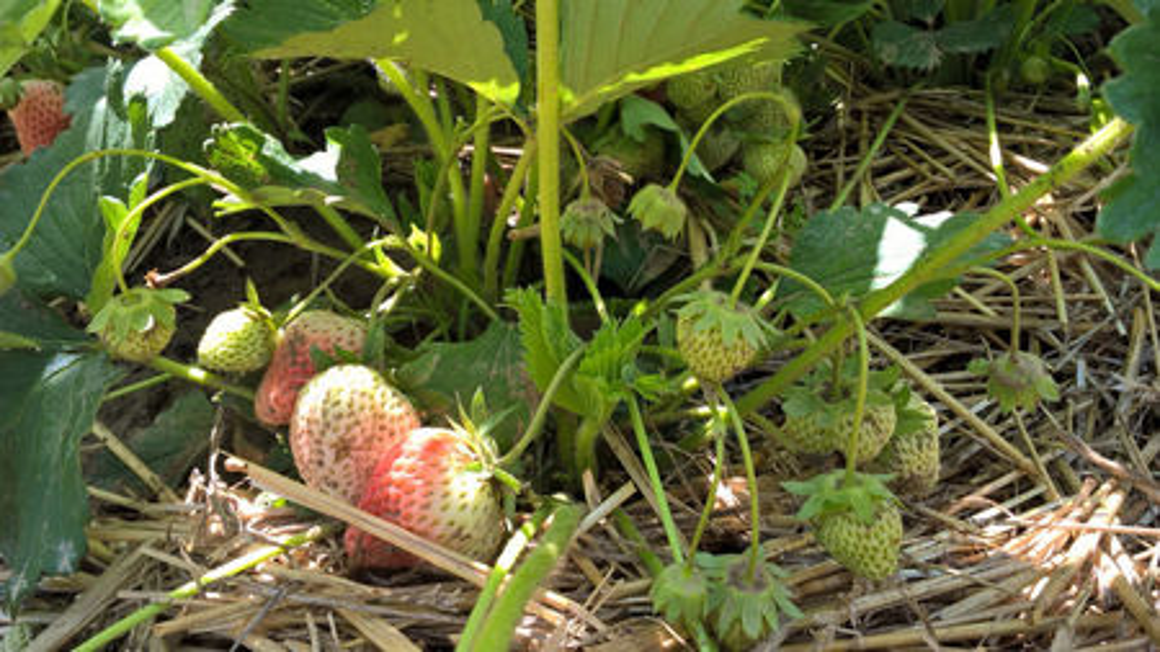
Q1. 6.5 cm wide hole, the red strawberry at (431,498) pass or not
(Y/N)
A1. Y

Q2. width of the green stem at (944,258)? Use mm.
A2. 4

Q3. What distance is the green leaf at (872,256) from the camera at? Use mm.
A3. 455

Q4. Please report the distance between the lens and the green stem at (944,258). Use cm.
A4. 39.8

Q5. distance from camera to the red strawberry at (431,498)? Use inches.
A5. 15.9

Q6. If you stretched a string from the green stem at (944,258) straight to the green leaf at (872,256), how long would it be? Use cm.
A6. 5.8

